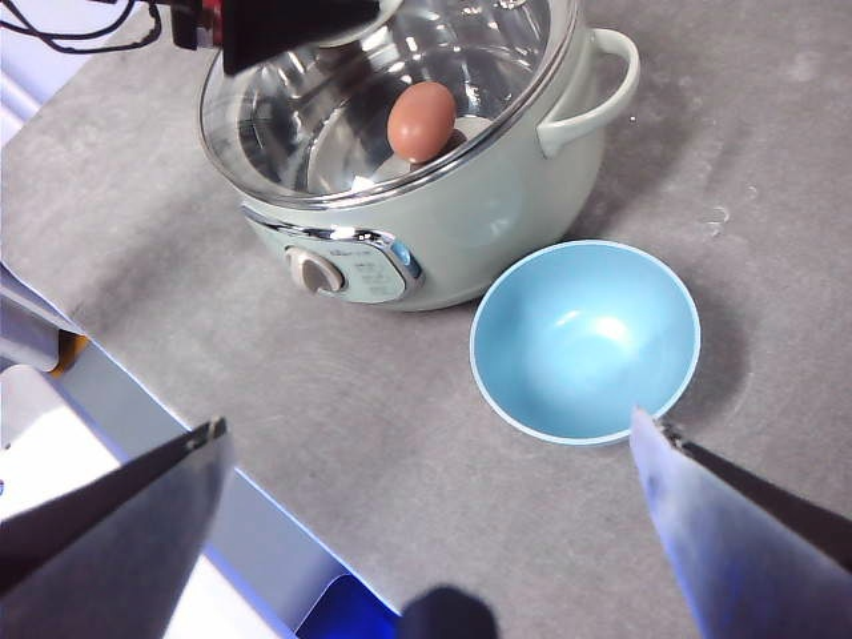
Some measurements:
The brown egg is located 11.9 inches from the end effector's fingertips.
